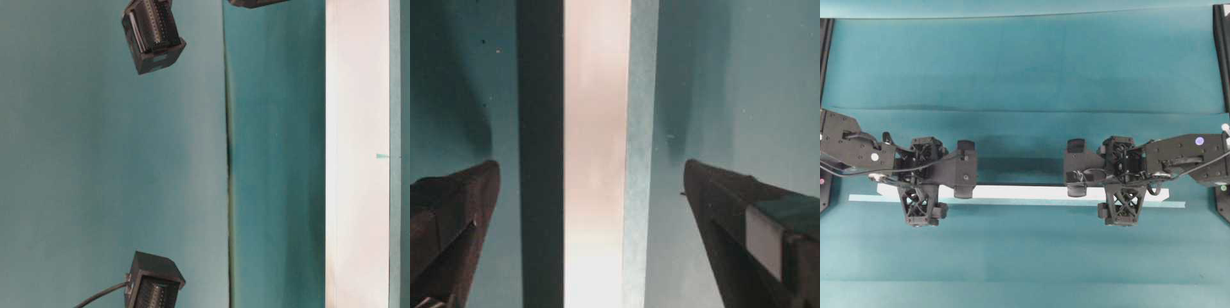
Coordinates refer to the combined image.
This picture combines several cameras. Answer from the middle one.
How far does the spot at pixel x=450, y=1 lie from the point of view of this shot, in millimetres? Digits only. 158
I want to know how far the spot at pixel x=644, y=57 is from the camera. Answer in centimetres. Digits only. 16.7
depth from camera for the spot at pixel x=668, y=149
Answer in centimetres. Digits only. 17.4
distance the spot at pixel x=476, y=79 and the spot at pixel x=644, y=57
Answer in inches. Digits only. 2.1
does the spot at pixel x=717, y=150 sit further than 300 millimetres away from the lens no
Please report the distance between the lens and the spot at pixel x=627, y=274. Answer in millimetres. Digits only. 185
